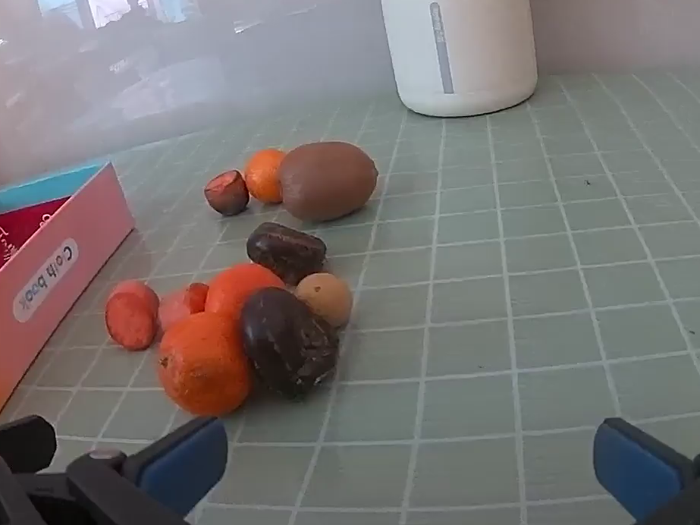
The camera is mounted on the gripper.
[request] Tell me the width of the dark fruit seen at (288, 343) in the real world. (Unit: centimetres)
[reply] 4.3
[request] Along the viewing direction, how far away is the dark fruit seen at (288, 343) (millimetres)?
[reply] 212
